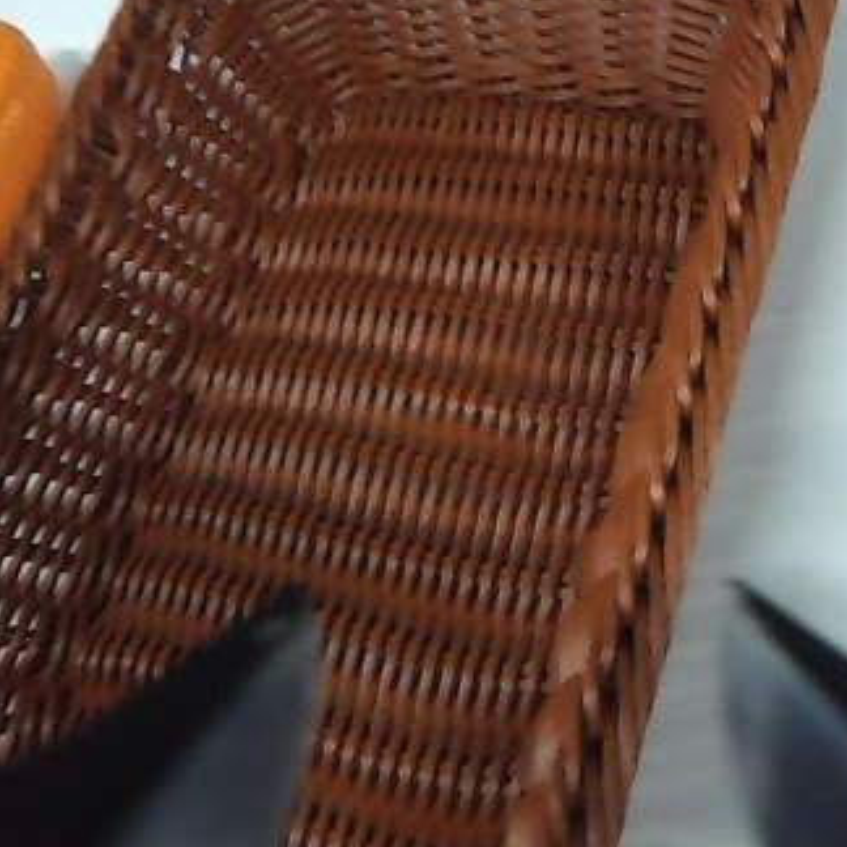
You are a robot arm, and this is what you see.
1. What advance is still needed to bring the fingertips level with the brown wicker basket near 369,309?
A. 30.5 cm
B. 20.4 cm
B.
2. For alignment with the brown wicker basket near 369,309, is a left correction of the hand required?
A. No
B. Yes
B.
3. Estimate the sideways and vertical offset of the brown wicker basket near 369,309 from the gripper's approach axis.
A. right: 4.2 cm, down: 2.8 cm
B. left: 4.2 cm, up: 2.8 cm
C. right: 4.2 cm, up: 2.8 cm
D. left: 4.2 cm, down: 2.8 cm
D.
